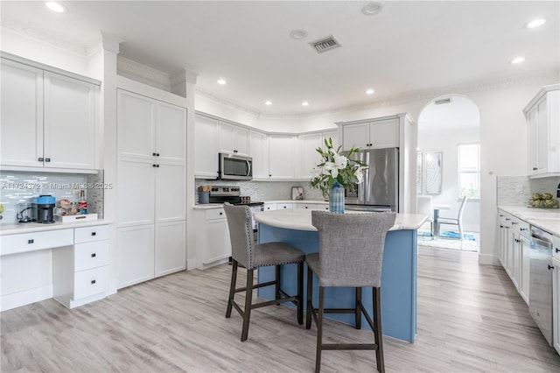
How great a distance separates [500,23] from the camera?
2.62 metres

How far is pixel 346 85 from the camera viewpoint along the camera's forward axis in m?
4.26

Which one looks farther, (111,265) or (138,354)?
(111,265)

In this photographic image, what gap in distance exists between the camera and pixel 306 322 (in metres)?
2.20

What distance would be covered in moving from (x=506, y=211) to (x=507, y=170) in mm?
1021

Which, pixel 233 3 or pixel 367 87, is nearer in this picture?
pixel 233 3

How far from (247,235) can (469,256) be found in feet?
13.9

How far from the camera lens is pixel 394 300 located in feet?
6.77

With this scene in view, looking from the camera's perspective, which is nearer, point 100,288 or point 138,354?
point 138,354

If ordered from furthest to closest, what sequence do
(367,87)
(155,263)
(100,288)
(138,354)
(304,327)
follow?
(367,87), (155,263), (100,288), (304,327), (138,354)

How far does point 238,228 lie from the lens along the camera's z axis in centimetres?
215

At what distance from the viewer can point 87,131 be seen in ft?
9.55

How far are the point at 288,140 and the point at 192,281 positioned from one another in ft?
11.2

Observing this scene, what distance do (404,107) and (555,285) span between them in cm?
358

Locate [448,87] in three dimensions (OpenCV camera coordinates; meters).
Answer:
(2.66, -1.57, 4.29)

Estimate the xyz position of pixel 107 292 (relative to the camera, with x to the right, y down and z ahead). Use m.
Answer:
(-1.81, 1.10, 2.85)

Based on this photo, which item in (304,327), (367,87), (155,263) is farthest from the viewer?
(367,87)

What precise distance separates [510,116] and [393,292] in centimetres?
361

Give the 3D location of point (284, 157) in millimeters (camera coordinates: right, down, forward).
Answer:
(100, -612, 5680)

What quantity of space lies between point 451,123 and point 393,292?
6.22m

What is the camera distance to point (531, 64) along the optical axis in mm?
3523

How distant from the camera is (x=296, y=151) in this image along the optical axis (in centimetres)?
571

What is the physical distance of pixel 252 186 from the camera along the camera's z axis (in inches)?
215
